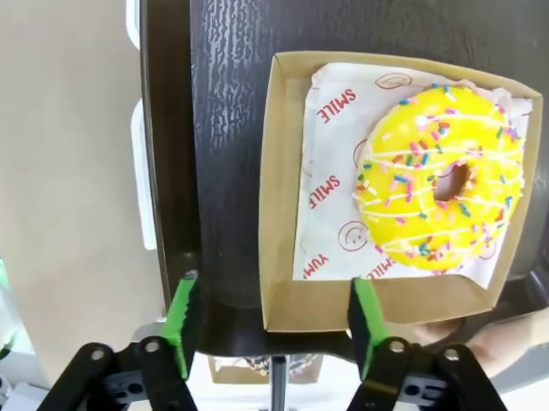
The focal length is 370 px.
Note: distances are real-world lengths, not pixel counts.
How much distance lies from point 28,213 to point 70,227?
2.54 inches

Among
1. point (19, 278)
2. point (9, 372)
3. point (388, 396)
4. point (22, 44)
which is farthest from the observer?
point (9, 372)

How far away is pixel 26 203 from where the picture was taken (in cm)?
39.4

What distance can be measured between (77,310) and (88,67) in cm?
32.5

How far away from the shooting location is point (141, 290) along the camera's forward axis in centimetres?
44.1

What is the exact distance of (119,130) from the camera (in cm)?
37.6

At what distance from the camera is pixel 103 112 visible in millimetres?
368

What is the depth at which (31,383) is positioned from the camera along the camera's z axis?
1.653 metres

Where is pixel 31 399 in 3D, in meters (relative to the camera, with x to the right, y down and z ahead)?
(-1.370, 1.120, 1.558)

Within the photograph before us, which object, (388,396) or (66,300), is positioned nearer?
(388,396)

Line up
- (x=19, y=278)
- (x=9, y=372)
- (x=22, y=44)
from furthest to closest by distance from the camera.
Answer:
(x=9, y=372) → (x=19, y=278) → (x=22, y=44)

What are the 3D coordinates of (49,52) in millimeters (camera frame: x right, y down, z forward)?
(-256, -177, 339)

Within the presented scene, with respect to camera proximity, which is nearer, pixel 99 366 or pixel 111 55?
pixel 99 366

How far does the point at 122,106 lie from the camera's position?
1.206 ft

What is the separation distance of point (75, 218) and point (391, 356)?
1.369 ft

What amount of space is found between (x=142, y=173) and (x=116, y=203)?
0.218ft

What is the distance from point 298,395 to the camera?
480 millimetres

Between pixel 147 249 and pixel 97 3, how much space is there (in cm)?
29.6

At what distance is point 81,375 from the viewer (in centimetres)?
8.5

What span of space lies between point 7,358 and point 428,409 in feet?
7.567

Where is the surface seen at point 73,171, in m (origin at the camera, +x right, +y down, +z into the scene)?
(-0.236, -0.041, 0.386)

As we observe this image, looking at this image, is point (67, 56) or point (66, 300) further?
point (66, 300)

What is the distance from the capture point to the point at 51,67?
1.132 feet
